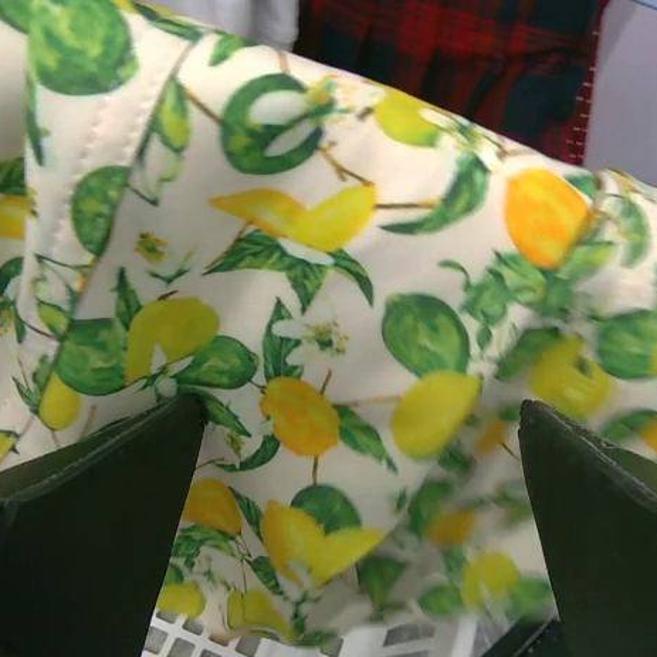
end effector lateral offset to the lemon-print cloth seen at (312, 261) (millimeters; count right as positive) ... -10
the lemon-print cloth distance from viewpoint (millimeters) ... 129
